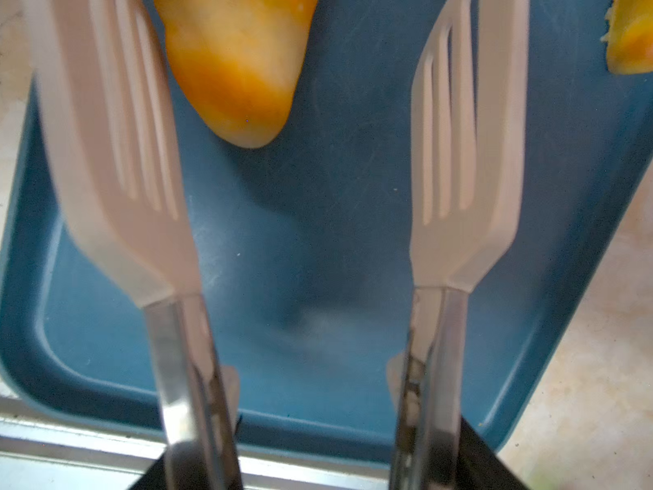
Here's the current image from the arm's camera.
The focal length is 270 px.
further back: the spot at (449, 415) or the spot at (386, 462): The spot at (386, 462).
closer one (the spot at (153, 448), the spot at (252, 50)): The spot at (252, 50).
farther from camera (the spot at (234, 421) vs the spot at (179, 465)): The spot at (234, 421).
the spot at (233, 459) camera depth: 62 mm.
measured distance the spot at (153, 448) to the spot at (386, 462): 127 mm.
